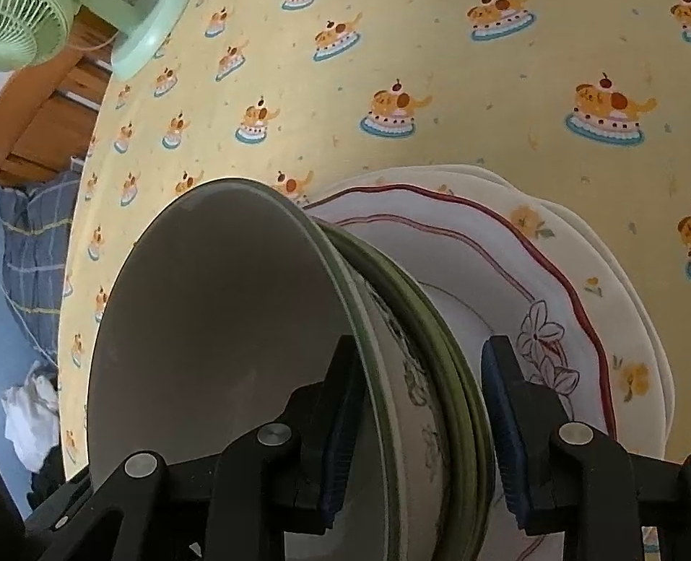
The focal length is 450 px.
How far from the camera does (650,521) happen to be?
0.197 ft

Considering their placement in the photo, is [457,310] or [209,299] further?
[457,310]

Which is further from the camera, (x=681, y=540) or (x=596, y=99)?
(x=596, y=99)

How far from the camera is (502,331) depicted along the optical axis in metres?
0.149

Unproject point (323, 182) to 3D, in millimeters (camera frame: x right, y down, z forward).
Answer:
(-13, -57, 255)

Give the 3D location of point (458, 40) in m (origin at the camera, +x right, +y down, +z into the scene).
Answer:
(0.060, -0.135, 0.218)

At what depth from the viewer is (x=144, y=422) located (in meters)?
0.142

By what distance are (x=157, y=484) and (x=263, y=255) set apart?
7.5cm

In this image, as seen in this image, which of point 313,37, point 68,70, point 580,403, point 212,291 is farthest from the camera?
point 68,70

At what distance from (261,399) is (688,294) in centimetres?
16.9

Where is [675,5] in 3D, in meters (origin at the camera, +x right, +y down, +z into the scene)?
(0.163, -0.139, 0.147)

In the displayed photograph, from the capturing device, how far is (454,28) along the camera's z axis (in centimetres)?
22.1

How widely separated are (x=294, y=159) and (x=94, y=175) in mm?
354

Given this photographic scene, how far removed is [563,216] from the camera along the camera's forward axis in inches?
5.47

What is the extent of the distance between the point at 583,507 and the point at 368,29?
0.938 feet

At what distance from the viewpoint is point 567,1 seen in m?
0.183

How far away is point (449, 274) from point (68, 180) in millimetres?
1184

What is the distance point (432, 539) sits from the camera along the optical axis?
0.246ft

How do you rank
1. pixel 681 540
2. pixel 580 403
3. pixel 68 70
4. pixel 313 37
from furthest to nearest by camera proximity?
pixel 68 70 → pixel 313 37 → pixel 580 403 → pixel 681 540

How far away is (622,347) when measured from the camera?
0.116m

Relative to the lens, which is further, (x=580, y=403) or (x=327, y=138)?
(x=327, y=138)

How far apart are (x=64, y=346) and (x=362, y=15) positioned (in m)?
0.481

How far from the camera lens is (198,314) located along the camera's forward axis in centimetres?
14.5
